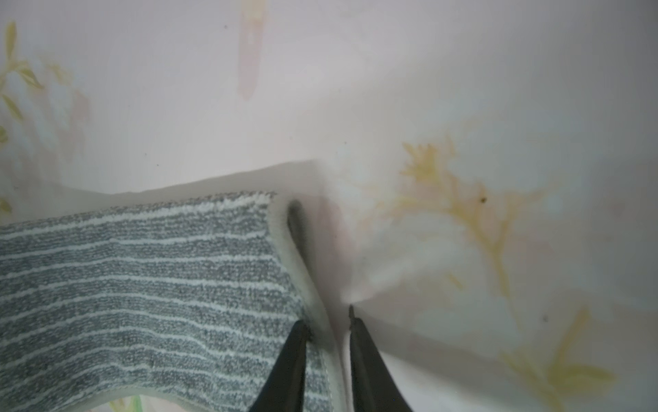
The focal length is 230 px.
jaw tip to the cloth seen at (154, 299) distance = 107 mm
